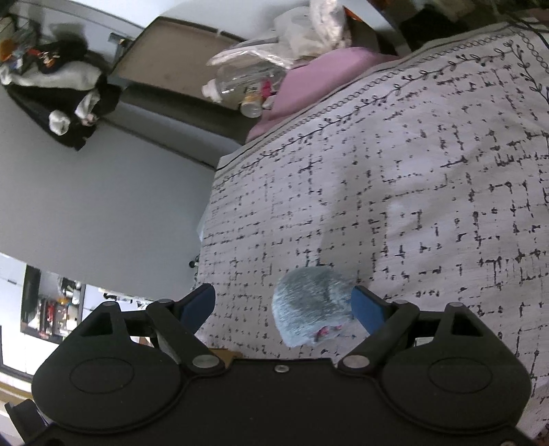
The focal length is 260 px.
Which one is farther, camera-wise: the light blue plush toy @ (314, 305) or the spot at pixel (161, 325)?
The light blue plush toy @ (314, 305).
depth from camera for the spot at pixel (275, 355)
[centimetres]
Roughly 32.3 cm.
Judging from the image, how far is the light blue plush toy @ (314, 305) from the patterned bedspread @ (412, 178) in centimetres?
Roughly 16.2 cm.
